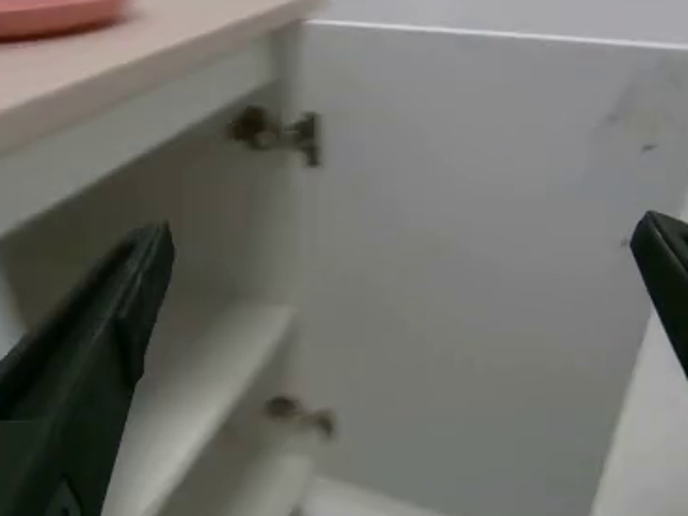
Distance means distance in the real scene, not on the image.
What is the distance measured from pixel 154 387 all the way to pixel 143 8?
37.5 cm

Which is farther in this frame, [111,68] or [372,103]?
[372,103]

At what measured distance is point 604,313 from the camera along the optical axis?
2.257ft

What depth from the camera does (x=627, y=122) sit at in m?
0.58

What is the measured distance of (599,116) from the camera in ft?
1.92

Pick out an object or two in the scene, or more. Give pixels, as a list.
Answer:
- plate (15, 4)

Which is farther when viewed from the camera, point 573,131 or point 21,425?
point 573,131

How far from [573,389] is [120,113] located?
0.61 meters

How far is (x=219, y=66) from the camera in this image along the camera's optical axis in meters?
0.51

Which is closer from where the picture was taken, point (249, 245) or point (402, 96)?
point (402, 96)

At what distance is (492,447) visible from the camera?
2.720 ft

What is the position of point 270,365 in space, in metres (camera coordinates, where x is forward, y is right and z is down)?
(0.839, -0.101, 0.147)

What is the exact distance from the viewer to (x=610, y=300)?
67.8 centimetres

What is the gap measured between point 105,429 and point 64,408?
15 millimetres

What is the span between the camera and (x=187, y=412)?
0.63 meters

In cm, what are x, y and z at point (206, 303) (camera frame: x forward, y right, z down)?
(79.3, -17.7, 5.9)

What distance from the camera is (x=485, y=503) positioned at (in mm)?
886

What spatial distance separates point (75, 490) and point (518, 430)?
79.3 cm
